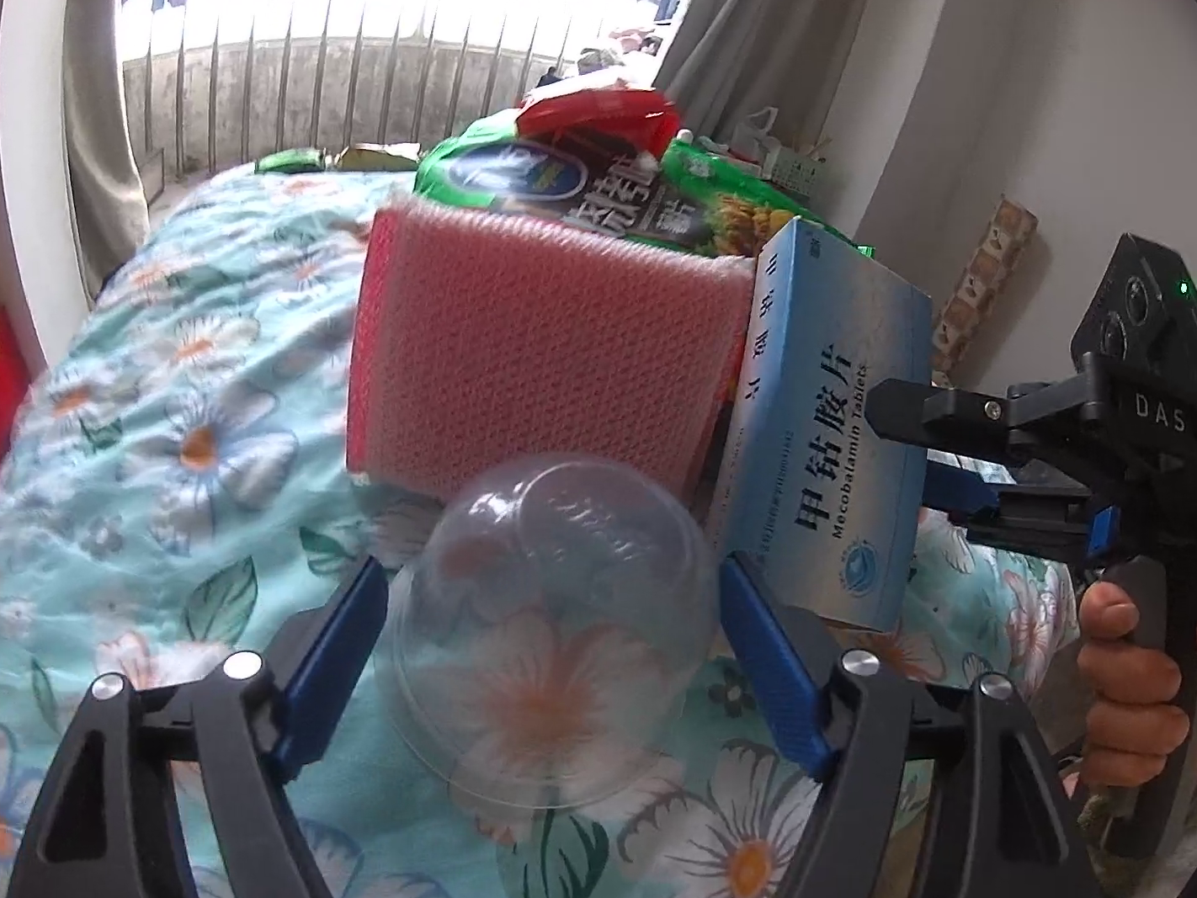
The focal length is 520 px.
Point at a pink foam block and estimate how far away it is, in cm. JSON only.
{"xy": [502, 336], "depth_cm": 13.0}
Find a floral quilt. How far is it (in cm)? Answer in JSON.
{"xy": [174, 503], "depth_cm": 13.4}
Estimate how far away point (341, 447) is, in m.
0.167
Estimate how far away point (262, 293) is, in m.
0.226
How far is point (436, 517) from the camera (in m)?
0.158
